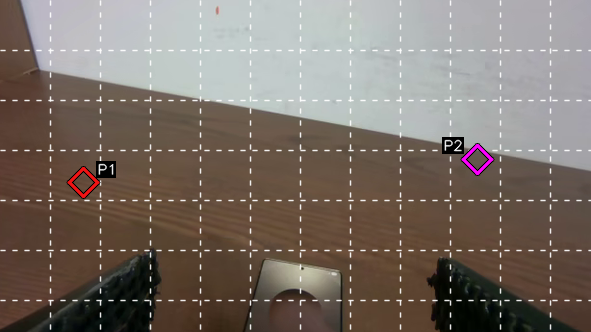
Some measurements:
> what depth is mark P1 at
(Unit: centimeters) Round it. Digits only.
37
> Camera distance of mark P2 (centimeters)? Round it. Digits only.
59
